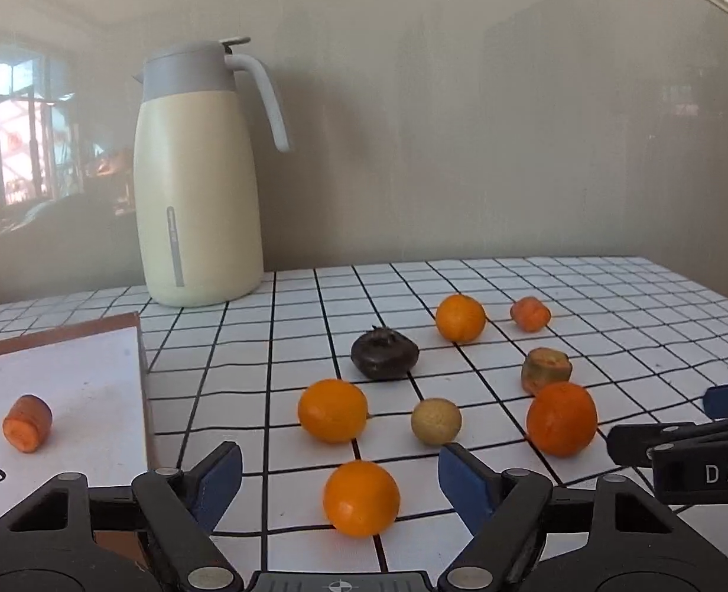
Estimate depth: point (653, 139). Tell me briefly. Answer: Depth: 24 inches.
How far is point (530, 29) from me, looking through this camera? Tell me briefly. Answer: 21 inches from the camera.
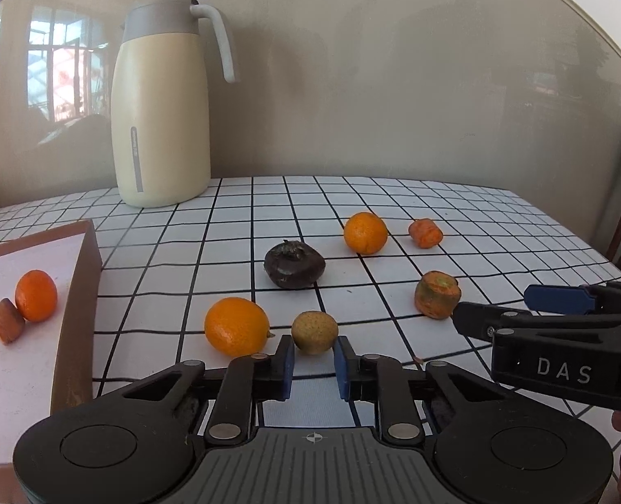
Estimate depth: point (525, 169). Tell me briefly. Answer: Depth: 22 inches.
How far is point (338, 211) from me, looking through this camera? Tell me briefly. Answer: 14 inches from the camera.
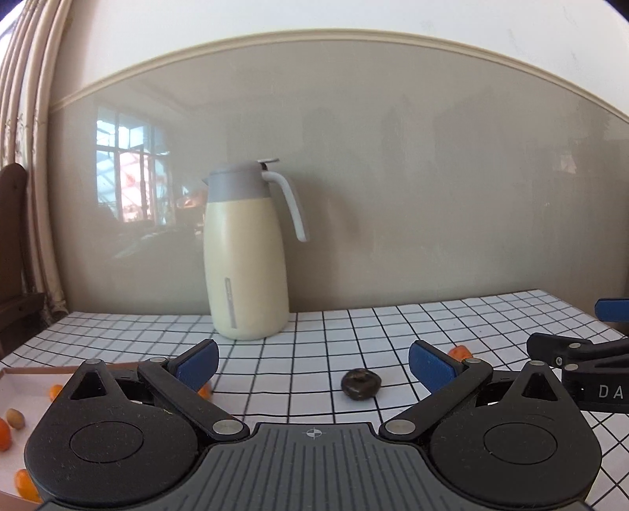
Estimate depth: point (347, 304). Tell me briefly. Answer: Depth: 23 inches.
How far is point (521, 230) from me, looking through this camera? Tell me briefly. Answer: 22 inches from the camera.
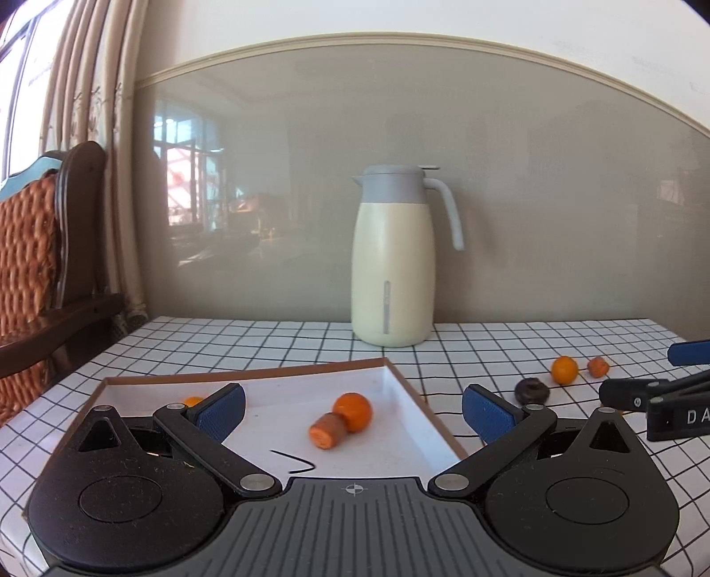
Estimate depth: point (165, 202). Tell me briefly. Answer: Depth: 24 inches.
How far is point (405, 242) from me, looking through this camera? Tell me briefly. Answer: 18 inches from the camera.
